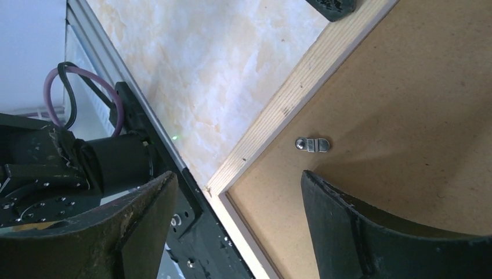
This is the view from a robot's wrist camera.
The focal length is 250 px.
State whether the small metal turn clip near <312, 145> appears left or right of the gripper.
Right

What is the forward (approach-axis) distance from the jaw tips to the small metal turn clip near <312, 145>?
0.9 cm

